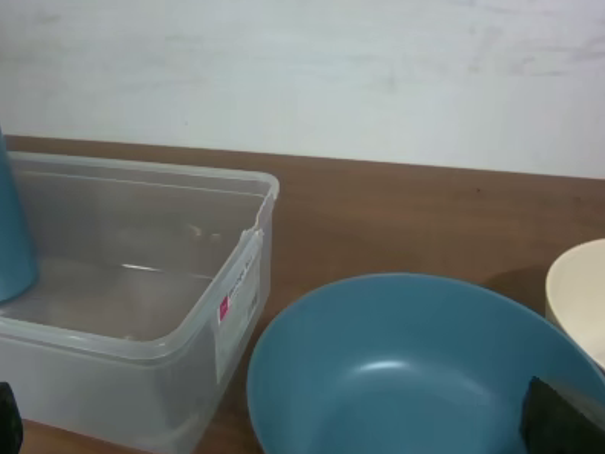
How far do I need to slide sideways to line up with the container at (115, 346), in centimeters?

Left 6.6 cm

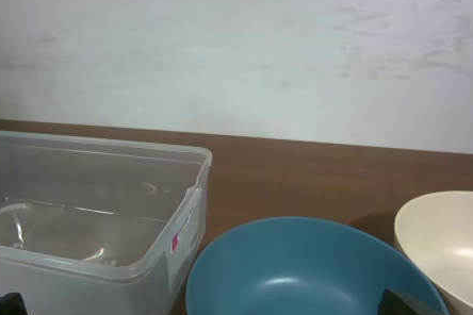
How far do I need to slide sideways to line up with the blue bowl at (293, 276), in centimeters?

Right 8.9 cm

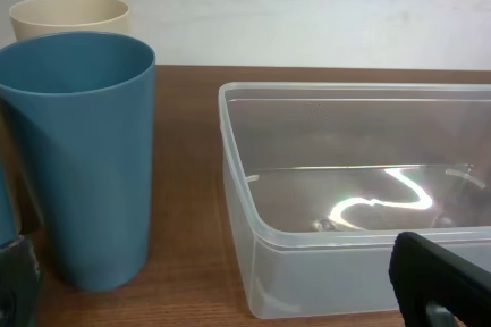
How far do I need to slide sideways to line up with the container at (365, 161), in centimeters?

Right 16.3 cm

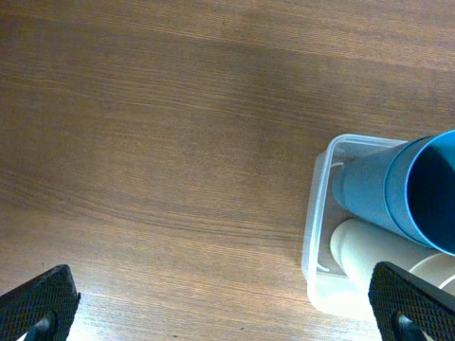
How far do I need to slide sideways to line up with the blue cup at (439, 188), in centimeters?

Right 20.4 cm

